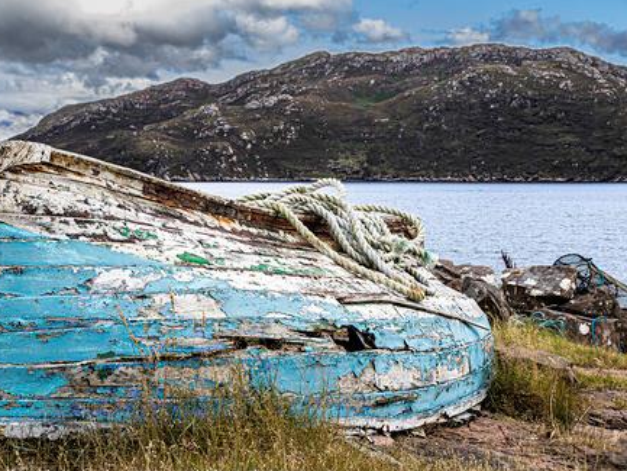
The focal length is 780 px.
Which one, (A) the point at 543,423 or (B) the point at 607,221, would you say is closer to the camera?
(A) the point at 543,423

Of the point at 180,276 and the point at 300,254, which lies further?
the point at 300,254

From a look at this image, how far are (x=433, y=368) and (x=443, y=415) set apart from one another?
38 centimetres

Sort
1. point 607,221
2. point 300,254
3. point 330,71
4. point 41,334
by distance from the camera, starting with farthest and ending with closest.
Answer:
point 607,221
point 330,71
point 300,254
point 41,334

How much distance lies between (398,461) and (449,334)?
45.1 inches

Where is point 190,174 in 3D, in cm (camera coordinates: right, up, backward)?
(-146, 72, -917)

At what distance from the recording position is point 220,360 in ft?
13.0

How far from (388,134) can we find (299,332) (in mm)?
6831

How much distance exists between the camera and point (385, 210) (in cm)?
652

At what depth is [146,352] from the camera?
151 inches

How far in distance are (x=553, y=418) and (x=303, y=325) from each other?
86.0 inches

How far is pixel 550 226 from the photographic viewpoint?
14130mm

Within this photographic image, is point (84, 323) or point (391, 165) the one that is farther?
point (391, 165)

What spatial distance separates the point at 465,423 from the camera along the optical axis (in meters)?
5.14

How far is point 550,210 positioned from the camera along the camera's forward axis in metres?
12.7

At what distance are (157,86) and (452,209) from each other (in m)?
8.43

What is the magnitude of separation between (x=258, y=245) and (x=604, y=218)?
706 cm

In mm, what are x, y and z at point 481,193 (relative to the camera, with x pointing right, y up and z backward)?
(2500, 626, -11629)

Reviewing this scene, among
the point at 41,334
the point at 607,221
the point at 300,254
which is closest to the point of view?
the point at 41,334

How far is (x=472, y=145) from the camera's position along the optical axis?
30.7 ft

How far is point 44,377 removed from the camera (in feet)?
12.3

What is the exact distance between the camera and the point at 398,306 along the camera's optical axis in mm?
4844

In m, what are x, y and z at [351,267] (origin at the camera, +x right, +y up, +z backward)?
(0.25, -0.21, -5.13)
